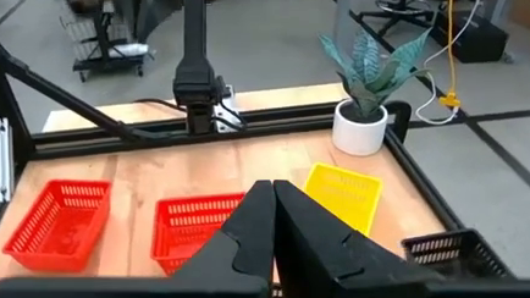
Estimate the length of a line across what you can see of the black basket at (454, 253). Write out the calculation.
True span ≈ 11.3 cm
Opposite edges: (406, 254), (495, 254)
Span in the image = 495 - 406 = 89 px
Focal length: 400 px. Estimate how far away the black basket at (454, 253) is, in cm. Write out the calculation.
Distance = focal length × true span / span in the image = 400 × 11.3 / 89 = 50.8 cm
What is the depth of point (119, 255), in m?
0.596
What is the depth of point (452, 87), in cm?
243.9
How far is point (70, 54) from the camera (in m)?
3.087
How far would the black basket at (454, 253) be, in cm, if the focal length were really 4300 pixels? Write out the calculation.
Distance = focal length × true span / span in the image = 4300 × 11.3 / 89 = 546.0 cm
